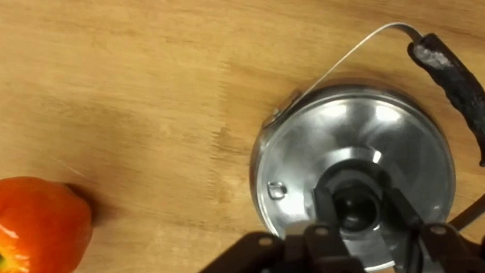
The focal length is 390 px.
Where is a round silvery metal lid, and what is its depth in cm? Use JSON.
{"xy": [362, 122], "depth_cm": 18.3}
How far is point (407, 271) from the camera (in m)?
0.145
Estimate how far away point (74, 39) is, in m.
0.258
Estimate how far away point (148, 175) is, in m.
0.287
